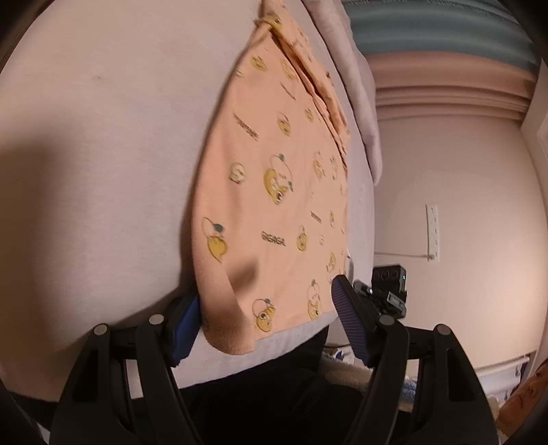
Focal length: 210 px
socket strip position in the image: x=432, y=233
the point at x=173, y=139 to the point at x=350, y=335 dist: 5.3 inches.
farther of the point at x=218, y=255 and the point at x=128, y=198: The point at x=218, y=255.
